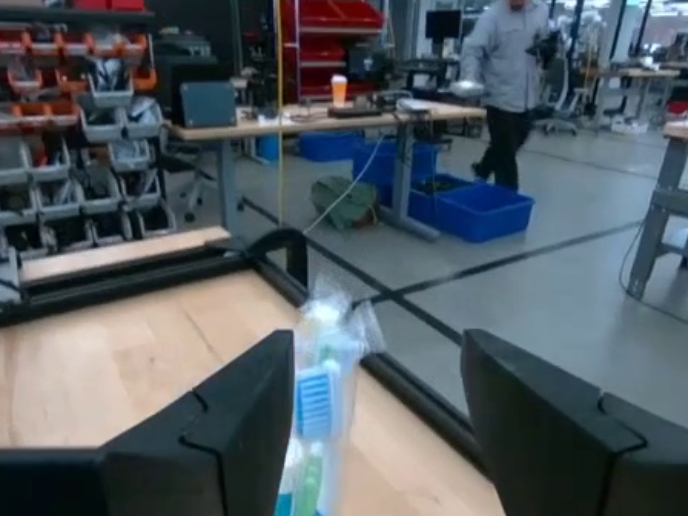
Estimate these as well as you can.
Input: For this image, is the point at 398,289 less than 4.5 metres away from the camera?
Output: Yes.
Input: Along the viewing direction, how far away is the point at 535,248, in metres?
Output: Depth: 2.959 metres.
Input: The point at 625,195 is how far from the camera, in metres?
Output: The point at 625,195 sits about 3.988 metres away.
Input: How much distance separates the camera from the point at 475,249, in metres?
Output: It's 2.907 metres away.
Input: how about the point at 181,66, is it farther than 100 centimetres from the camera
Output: Yes.
